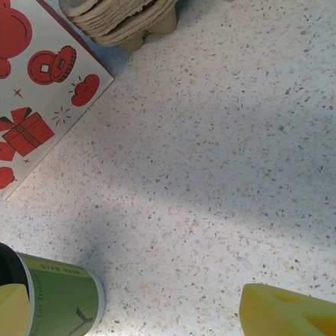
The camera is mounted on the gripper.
With 4 centimetres more along my pointing direction, would I still be short of the coffee cup at pixel (55,307)? -> Yep
Move the end effector until it points at the coffee cup at pixel (55,307) — how far in each direction, sideways and vertical? Say it as you would aloud. -> Left by five centimetres, then down by nine centimetres
